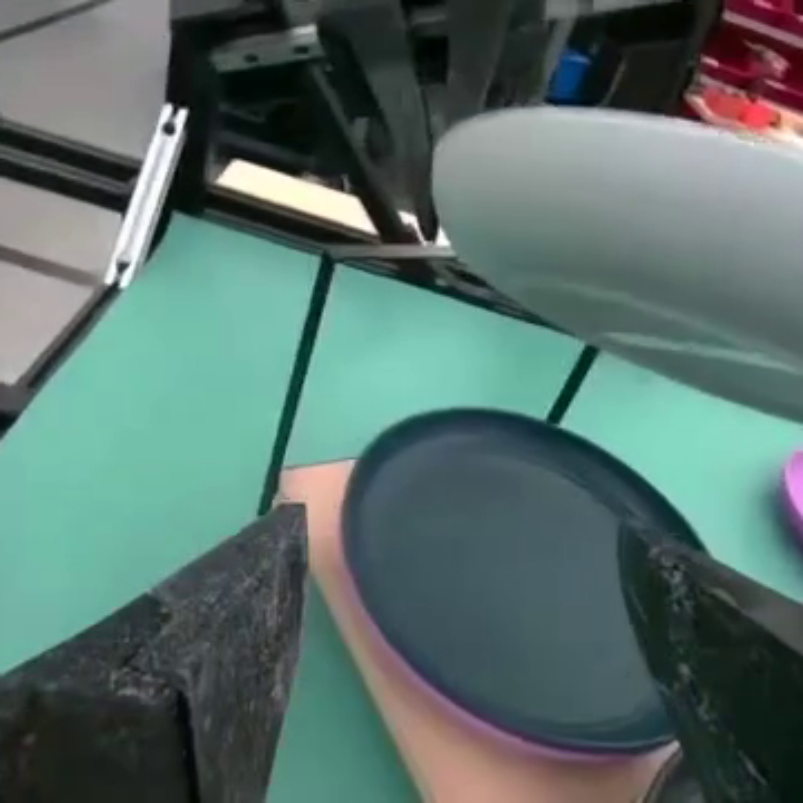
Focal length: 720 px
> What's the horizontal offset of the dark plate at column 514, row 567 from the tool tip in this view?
5.1 cm to the right
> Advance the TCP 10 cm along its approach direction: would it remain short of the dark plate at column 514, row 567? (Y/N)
Y
